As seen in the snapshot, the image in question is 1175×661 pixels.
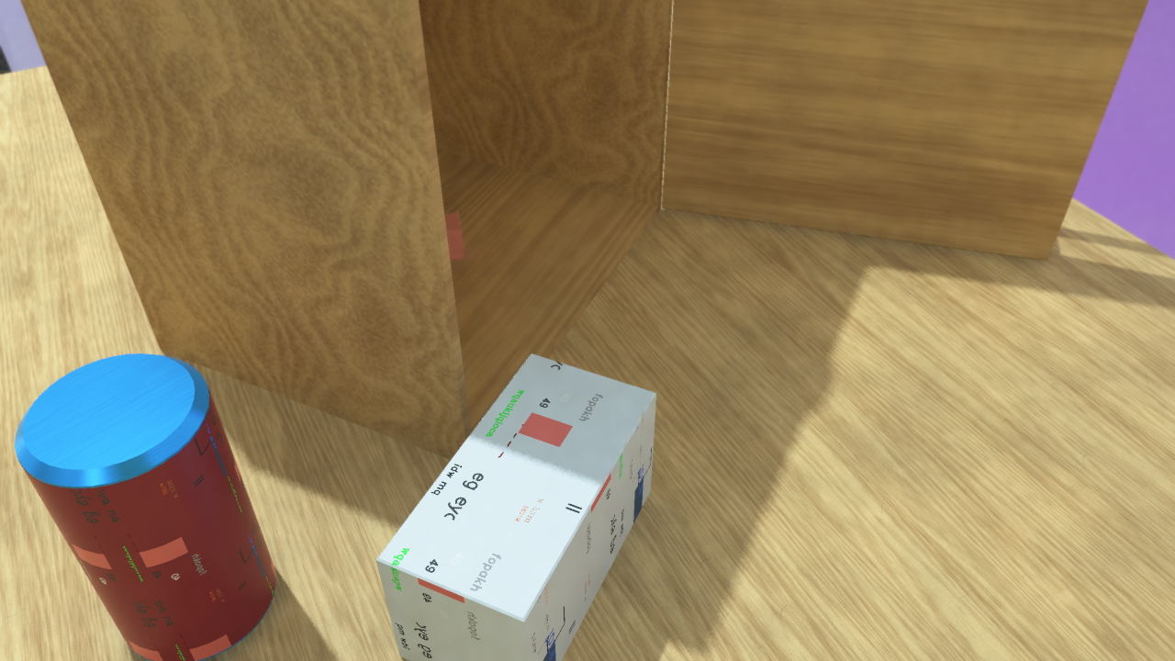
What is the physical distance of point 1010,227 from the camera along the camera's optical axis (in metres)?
0.598

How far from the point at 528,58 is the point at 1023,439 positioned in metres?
0.374

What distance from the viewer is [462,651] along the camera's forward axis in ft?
1.230

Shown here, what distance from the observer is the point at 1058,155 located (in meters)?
0.561

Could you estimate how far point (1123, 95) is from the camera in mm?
2435

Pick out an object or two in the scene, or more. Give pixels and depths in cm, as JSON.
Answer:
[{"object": "can", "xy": [151, 503], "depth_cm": 33.7}]

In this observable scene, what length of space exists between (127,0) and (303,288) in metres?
0.141

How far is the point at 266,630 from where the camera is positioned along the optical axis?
414 mm

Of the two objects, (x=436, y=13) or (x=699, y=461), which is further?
(x=436, y=13)

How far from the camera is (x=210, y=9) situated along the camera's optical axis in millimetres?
369

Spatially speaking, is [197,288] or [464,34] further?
[464,34]

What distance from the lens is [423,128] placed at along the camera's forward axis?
358 millimetres

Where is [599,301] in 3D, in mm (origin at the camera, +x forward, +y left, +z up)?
(581, -8, 18)

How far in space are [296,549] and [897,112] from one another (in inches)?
16.21

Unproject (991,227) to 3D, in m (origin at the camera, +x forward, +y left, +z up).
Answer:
(0.601, -0.253, 0.065)

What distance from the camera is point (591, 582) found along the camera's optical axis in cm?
41.2

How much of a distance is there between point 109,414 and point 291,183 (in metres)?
0.123

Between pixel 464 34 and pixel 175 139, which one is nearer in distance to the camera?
pixel 175 139
